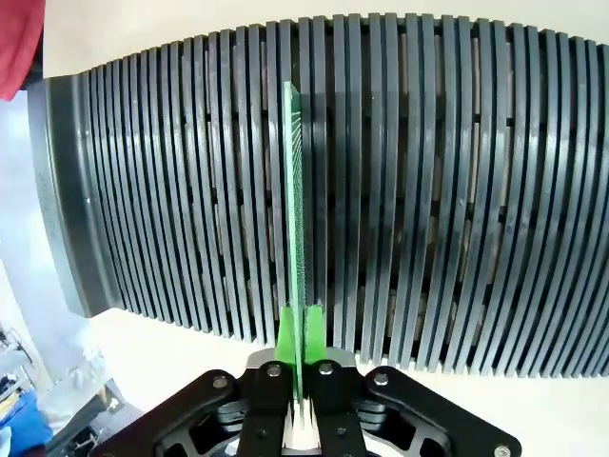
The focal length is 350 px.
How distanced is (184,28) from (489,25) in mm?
161

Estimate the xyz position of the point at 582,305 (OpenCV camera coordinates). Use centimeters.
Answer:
(14.1, 3.6, 13.1)

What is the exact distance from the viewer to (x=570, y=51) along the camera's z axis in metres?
0.104

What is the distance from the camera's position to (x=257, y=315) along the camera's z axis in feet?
0.623

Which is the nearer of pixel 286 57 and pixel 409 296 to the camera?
pixel 286 57

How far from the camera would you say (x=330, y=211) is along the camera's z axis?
0.161m

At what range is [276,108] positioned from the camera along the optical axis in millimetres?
148

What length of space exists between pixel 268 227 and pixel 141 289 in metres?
0.114

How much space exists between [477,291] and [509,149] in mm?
67

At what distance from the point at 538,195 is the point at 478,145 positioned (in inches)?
1.44

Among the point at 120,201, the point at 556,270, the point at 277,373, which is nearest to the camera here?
the point at 277,373

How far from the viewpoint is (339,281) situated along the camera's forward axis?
16.7 centimetres

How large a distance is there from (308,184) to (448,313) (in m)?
0.092

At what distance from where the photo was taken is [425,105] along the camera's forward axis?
0.427 feet

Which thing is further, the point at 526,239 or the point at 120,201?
the point at 120,201

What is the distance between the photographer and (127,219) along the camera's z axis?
0.201 metres

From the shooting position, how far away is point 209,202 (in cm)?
17.6

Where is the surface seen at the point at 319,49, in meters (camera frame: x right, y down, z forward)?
(0.007, -0.080, 0.135)

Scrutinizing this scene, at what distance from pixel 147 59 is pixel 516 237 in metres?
0.209

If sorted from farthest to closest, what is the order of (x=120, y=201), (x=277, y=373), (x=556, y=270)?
(x=120, y=201), (x=556, y=270), (x=277, y=373)

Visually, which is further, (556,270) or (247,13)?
(247,13)

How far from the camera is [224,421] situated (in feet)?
0.320

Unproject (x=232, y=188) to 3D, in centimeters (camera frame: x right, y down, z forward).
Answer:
(-3.6, -2.3, 16.9)
